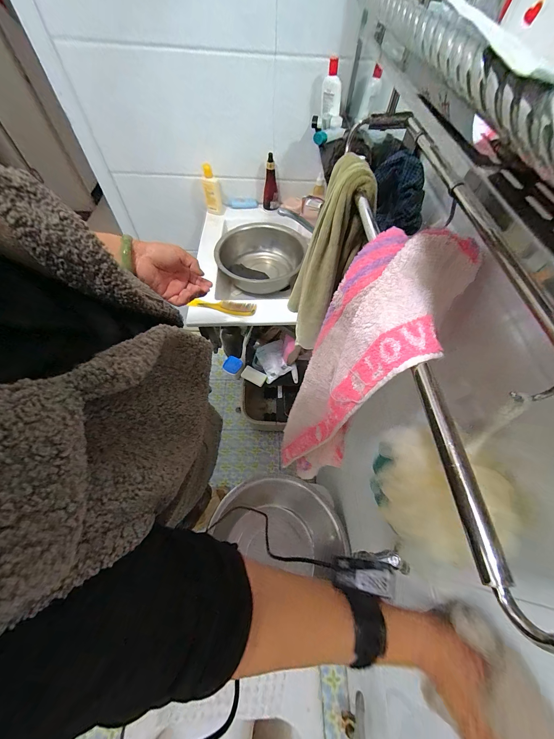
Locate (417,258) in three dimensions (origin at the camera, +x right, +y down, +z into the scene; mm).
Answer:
(122, -95, 233)

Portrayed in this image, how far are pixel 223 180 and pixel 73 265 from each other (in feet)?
3.075

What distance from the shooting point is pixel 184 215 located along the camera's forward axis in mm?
1029

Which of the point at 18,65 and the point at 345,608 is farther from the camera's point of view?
the point at 18,65

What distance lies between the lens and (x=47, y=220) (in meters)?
0.191

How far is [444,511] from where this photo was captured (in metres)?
0.220

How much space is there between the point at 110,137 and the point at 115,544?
115.4 centimetres

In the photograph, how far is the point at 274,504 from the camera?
85.3 cm

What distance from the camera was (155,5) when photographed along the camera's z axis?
66.1 centimetres

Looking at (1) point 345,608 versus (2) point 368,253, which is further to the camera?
(1) point 345,608

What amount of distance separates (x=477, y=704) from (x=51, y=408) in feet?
1.407

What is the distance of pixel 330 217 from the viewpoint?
365 millimetres

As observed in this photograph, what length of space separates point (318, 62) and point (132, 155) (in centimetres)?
60.9

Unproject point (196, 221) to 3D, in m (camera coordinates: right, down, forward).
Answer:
(-0.304, -0.560, 1.037)

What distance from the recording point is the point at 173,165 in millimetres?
902

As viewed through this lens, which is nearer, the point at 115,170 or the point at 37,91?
the point at 115,170

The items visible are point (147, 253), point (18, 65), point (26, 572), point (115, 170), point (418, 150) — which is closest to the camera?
point (26, 572)

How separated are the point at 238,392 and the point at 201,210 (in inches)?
33.01

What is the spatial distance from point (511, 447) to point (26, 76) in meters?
2.698

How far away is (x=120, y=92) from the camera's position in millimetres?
770

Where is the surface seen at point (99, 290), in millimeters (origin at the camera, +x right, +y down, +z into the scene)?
(-149, -66, 229)

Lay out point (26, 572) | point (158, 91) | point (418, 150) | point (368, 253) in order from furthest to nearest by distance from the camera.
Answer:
point (158, 91) → point (418, 150) → point (368, 253) → point (26, 572)

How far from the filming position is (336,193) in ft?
1.145
